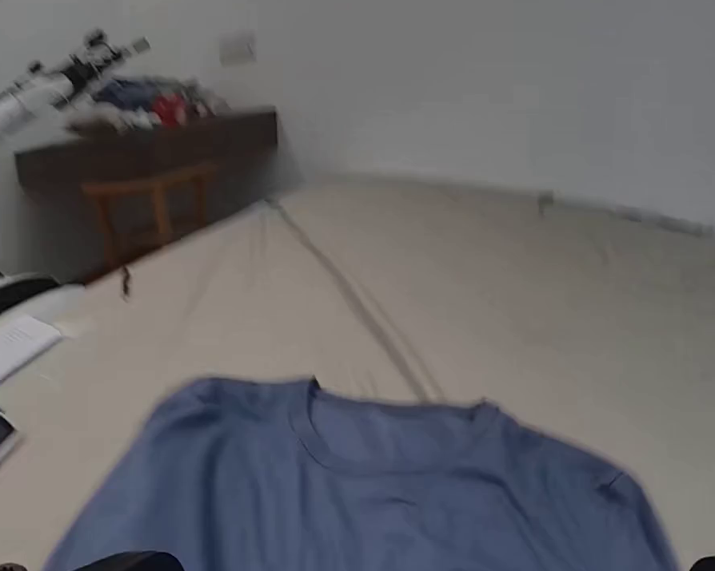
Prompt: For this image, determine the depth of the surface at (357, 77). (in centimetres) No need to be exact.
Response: 142 centimetres

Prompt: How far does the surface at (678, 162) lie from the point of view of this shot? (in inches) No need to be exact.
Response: 41 inches

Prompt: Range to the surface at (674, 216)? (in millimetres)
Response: 1087 millimetres

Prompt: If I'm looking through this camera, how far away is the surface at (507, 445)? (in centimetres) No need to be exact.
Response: 40 centimetres

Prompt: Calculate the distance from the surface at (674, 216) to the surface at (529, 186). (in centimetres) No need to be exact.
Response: 45 centimetres

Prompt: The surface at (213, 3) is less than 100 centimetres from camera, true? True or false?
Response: False

